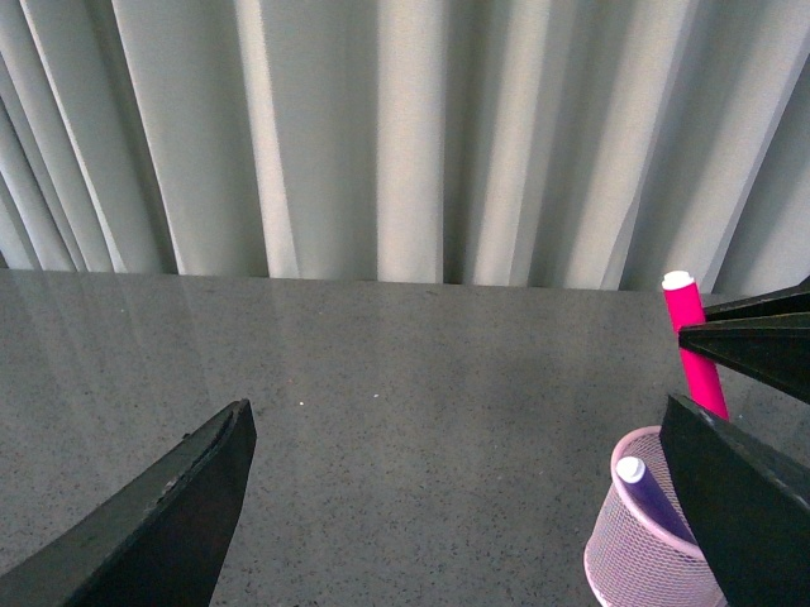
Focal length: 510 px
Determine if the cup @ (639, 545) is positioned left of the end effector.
No
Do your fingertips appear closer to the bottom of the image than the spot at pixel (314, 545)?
No
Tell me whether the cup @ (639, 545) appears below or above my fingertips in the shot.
Below
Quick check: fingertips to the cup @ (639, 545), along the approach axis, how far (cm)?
9.1
